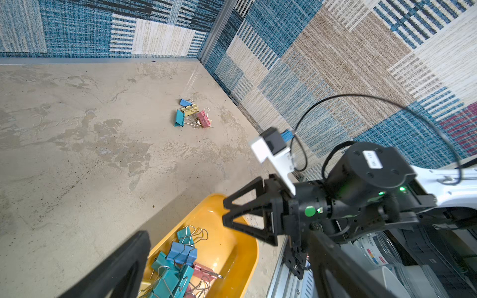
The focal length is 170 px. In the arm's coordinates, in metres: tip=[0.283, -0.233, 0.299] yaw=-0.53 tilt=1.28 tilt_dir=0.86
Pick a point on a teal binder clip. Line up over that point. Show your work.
Teal binder clip: pixel (179, 116)
Going straight down, the gripper lands at: (137, 287)
Gap right in the picture ≈ -0.024 m (as if seen from straight overhead; perspective puts the point's pixel right of the landing spot)
Gap up in the picture ≈ 0.371 m
Picture right, in the arm's axes = (cos(yaw), sin(yaw)) = (cos(-0.53), sin(-0.53)) = (0.863, -0.506)
Picture up, in the arm's axes = (-sin(yaw), cos(yaw)) = (0.506, 0.863)
Move = gap right × picture right + gap up × picture up = -0.024 × (0.863, -0.506) + 0.371 × (0.506, 0.863) = (0.167, 0.332) m
Goal = tip + move = (0.283, -0.233) + (0.167, 0.332) = (0.450, 0.099) m
Distance to move = √(0.167² + 0.332²) = 0.372 m
Lined up already (within 0.02 m)? 0.372 ≥ 0.02, so no
